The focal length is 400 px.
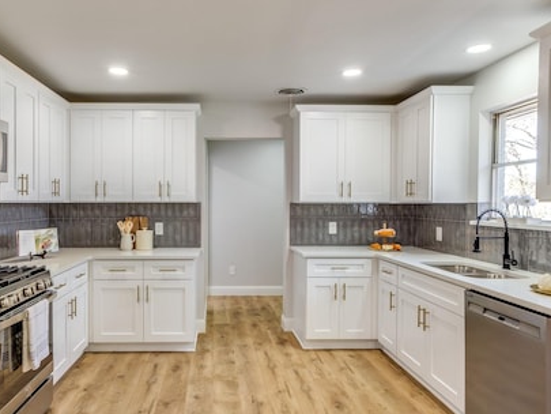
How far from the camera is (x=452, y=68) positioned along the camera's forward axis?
11.6 feet

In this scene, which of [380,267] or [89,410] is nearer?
[89,410]

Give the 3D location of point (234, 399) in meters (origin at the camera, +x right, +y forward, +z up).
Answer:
(-0.30, 2.86, -1.37)

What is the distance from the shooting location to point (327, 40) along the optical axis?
2801mm

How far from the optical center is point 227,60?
10.2 feet

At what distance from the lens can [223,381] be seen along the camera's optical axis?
3.14 meters

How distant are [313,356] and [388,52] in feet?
8.65

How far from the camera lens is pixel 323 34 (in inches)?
107

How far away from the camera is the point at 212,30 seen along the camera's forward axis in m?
2.55

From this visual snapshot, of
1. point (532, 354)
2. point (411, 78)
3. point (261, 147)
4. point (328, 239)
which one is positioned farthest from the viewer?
point (261, 147)

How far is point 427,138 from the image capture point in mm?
3740

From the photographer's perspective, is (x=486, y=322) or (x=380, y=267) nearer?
(x=486, y=322)

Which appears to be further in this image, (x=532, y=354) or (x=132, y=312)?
(x=132, y=312)

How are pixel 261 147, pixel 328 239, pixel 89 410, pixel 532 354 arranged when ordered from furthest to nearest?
pixel 261 147 → pixel 328 239 → pixel 89 410 → pixel 532 354

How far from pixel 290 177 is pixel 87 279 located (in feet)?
7.67

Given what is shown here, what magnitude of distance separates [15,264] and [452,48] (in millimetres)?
3565

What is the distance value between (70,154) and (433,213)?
146 inches

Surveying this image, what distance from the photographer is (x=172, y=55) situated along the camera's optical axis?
2933 mm

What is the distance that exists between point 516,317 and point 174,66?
2.80 m

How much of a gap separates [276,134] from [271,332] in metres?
2.18

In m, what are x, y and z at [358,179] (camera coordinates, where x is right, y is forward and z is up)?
(0.82, 4.26, 0.29)

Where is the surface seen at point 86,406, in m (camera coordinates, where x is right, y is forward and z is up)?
(-1.29, 2.63, -1.36)

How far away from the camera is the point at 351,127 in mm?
4231
